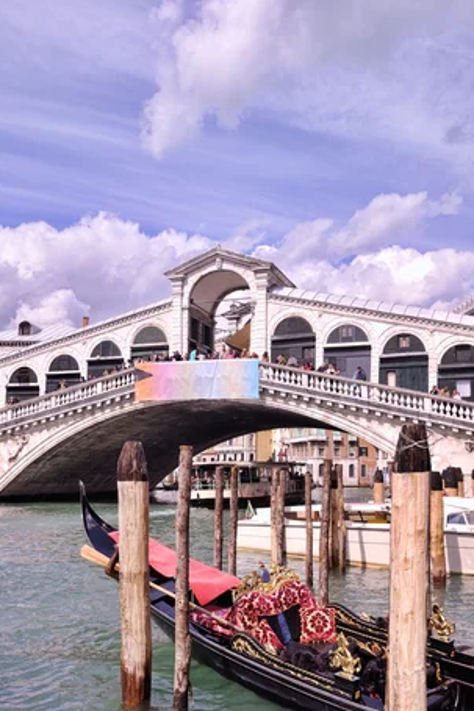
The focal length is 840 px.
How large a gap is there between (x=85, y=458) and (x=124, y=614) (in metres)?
18.0

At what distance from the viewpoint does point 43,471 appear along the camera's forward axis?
71.6 ft

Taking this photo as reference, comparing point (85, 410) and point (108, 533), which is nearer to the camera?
point (108, 533)

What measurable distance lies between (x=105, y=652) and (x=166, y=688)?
43.1 inches

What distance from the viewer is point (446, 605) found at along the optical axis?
29.4ft

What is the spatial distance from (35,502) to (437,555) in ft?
48.7

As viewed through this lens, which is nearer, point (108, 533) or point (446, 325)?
point (108, 533)

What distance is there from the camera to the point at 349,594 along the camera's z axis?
31.5 feet

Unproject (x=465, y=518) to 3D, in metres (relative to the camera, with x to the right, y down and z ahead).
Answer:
(3.10, 2.21, 11.33)

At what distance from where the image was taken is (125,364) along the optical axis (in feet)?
73.4

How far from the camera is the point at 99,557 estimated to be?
6929 mm

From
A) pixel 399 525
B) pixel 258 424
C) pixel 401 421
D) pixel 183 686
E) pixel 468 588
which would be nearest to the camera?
pixel 399 525

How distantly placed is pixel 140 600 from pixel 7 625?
3.28 m

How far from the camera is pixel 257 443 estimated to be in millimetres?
44155

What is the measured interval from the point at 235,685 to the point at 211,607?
1.08 meters

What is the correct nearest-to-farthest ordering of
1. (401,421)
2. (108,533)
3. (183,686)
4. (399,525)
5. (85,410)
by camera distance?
1. (399,525)
2. (183,686)
3. (108,533)
4. (401,421)
5. (85,410)

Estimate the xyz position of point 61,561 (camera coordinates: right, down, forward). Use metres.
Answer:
(-2.45, 2.89, 11.78)

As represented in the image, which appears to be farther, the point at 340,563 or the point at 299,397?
the point at 299,397

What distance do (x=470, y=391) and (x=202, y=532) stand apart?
22.5ft

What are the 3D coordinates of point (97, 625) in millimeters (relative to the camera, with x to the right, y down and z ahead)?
(-1276, 2480, 7690)

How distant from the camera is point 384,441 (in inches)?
664

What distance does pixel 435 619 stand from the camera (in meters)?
5.42

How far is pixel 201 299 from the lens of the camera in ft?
77.4
